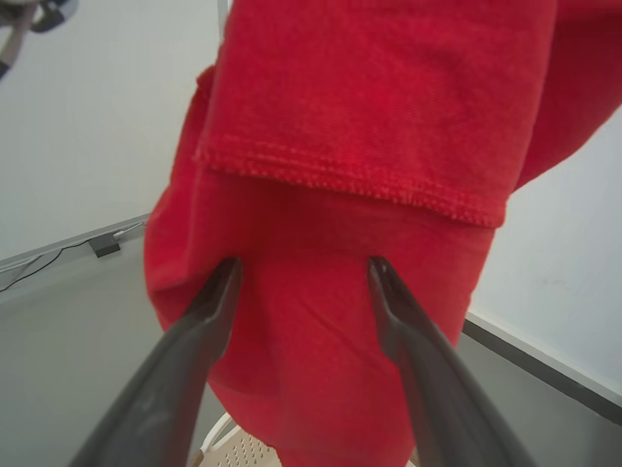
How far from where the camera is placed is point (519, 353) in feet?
1.948

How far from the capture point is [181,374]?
68 mm

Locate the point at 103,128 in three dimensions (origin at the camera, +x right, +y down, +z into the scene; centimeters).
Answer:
(-44.0, -22.3, 67.8)

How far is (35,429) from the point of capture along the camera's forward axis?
450mm

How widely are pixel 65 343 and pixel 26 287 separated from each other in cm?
22.5

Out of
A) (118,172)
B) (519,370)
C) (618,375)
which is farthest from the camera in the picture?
(118,172)

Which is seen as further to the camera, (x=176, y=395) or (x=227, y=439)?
(x=227, y=439)

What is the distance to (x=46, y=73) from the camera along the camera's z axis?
1.893ft

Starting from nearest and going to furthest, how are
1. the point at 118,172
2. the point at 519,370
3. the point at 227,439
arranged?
1. the point at 227,439
2. the point at 519,370
3. the point at 118,172

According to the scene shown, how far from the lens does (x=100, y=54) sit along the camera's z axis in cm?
62.4

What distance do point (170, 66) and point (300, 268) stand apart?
2.596 ft

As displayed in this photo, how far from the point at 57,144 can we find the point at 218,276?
742mm

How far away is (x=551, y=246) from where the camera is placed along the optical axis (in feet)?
1.659

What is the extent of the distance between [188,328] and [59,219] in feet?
2.637

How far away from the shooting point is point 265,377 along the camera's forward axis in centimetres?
13.3

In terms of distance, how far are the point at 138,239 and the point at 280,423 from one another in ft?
2.709

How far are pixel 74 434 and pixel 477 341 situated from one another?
76.7 centimetres

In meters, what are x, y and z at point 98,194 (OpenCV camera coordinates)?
(-0.486, -0.090, 0.725)

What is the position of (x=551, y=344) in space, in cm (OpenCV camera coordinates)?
(44.9, 20.6, 55.1)

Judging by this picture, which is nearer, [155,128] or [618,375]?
[618,375]

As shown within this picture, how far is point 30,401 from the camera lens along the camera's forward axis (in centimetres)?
48.5

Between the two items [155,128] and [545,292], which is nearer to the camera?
[545,292]

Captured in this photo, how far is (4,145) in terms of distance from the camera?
57.3 cm
